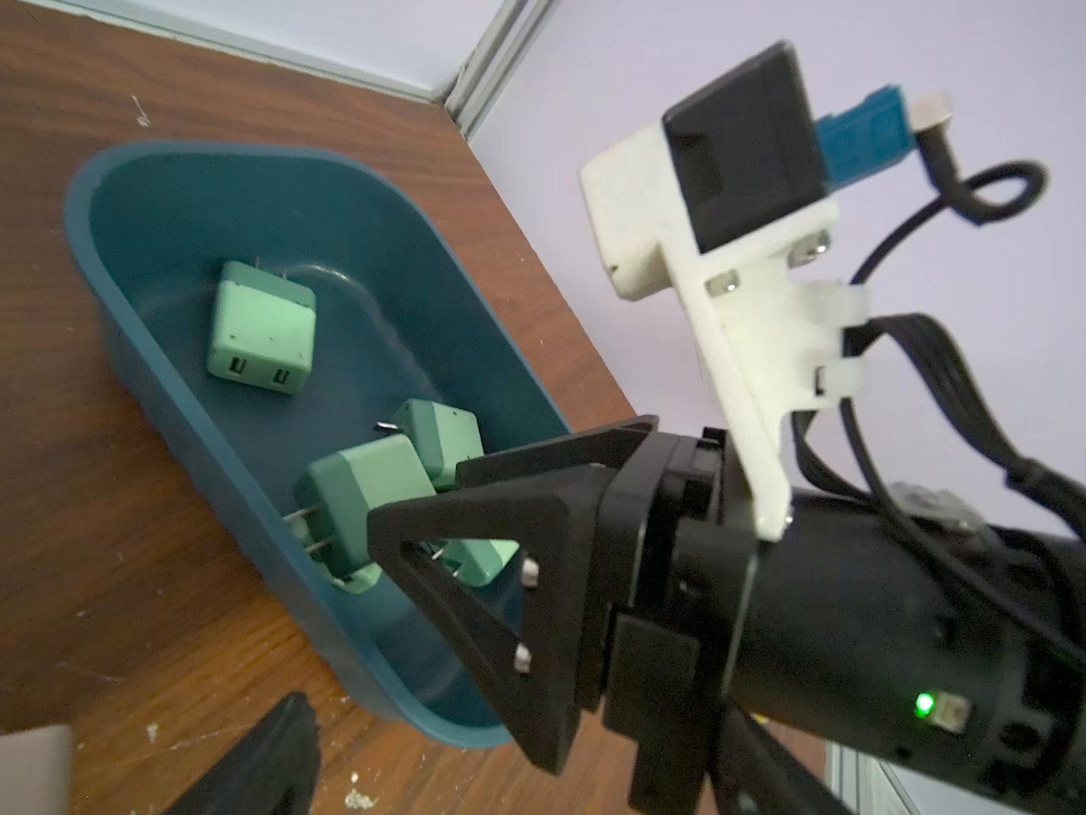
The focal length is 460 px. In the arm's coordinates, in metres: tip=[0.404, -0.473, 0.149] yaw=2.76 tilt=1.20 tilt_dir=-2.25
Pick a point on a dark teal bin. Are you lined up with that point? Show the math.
Dark teal bin: pixel (173, 208)
Going straight down, the gripper lands at: (303, 747)
Gap right in the image ~ -0.111 m
Gap up in the image ~ 0.162 m
Image right, in the arm's axes = (cos(yaw), sin(yaw)) = (cos(2.76), sin(2.76)) = (-0.928, 0.372)
Image up, in the arm's axes = (-sin(yaw), cos(yaw)) = (-0.372, -0.928)
Move = gap right * image right + gap up * image up = -0.111 * (-0.928, 0.372) + 0.162 * (-0.372, -0.928) = (0.043, -0.192) m
Goal = tip + move = (0.404, -0.473) + (0.043, -0.192) = (0.447, -0.665) m
Length of the move = sqrt(0.043**2 + (-0.192)**2) = 0.197 m
Lined up (within 0.02 m)? 0.197 >= 0.02, so no
